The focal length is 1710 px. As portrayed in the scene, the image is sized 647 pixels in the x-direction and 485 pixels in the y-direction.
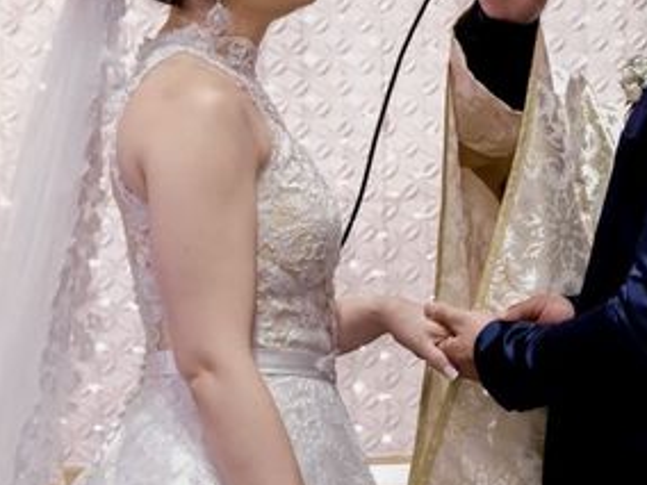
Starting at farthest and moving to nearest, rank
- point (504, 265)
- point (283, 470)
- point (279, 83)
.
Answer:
point (279, 83) → point (504, 265) → point (283, 470)

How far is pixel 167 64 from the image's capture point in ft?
6.83

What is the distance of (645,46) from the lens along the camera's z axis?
487 centimetres

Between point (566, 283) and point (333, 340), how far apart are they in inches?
16.5

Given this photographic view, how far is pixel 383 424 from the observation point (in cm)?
484

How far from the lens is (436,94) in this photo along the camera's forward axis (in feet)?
15.7

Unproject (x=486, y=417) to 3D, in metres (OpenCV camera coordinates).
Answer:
(0.23, 0.25, 2.46)

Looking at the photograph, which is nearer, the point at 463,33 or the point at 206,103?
the point at 206,103

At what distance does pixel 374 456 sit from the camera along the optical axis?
4.78 m

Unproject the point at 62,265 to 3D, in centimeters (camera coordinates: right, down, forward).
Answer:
(-33, 3, 219)

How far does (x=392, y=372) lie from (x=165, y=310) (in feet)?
9.36

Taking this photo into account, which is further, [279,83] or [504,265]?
[279,83]

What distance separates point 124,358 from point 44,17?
97 centimetres

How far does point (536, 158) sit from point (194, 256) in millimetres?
692

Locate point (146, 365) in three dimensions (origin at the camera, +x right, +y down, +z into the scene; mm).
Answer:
(-220, 153, 2158)

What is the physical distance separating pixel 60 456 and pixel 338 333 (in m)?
0.51

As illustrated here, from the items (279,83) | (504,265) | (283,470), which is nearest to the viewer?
(283,470)

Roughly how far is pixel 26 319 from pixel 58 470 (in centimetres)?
21

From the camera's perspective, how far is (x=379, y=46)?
479cm

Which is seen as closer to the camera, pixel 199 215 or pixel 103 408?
pixel 199 215

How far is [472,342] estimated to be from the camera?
88.3 inches

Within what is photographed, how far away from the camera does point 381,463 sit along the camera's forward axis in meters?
4.44

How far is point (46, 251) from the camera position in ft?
7.16
